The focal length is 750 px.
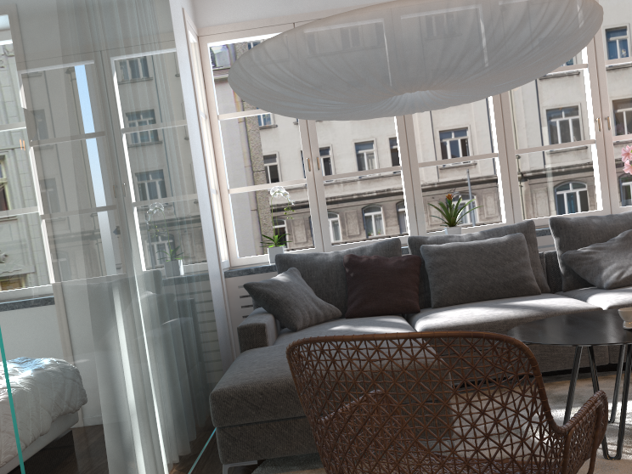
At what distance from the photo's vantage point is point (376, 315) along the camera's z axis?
4.52m

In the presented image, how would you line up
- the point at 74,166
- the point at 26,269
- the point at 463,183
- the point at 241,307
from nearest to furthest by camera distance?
the point at 26,269
the point at 74,166
the point at 241,307
the point at 463,183

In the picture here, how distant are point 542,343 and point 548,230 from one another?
2.57 metres

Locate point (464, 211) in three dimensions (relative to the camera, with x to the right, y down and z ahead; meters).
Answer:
(11.34, -1.88, 57.97)

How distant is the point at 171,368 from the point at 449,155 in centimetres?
5666

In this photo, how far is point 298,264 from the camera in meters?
4.82

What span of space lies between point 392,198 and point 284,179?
9.28 metres

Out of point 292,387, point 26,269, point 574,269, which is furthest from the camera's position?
point 574,269

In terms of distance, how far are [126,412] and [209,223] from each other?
2.43m

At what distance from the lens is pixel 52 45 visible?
230 cm

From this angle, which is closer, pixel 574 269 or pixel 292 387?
pixel 292 387

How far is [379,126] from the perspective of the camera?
60.3 m

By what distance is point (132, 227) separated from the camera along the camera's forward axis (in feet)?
9.54

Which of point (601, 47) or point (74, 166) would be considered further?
point (601, 47)

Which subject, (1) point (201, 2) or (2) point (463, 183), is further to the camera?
(2) point (463, 183)

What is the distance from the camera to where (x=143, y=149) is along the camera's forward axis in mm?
3292

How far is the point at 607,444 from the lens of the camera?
286 cm

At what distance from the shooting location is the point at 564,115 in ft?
173

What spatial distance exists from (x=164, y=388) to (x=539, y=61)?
191cm

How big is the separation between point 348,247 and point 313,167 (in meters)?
0.62

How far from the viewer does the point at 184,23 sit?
4965 mm

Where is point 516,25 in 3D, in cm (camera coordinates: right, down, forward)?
(64, -68, 249)

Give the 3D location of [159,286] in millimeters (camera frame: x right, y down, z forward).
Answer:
(-669, 212, 3194)
